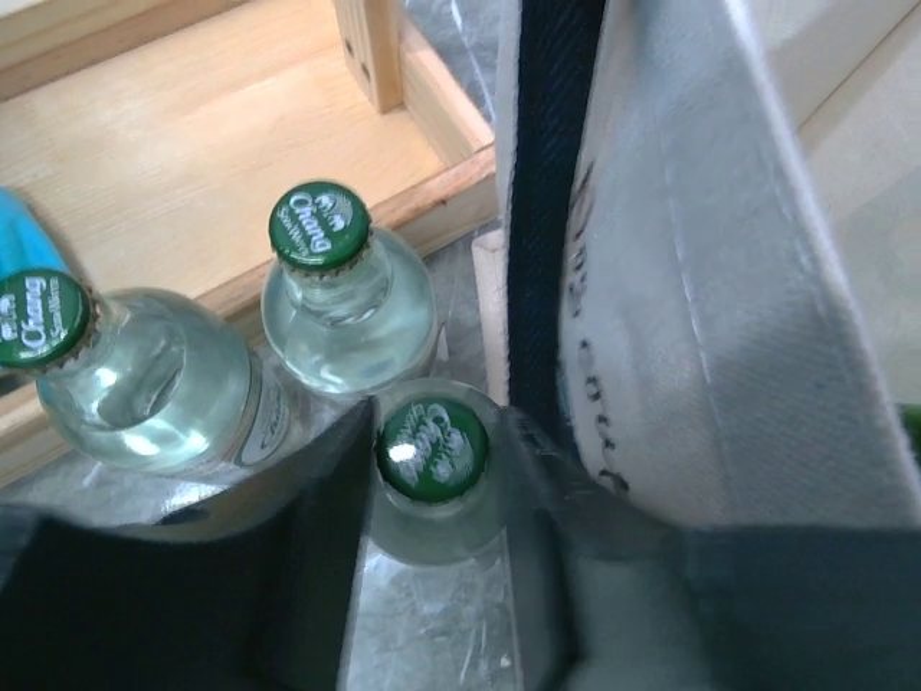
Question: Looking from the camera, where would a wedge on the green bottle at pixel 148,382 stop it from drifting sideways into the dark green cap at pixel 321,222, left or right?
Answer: right

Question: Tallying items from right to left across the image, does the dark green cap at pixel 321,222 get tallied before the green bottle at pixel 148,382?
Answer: yes

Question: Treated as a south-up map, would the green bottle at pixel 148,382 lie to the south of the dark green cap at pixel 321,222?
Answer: no

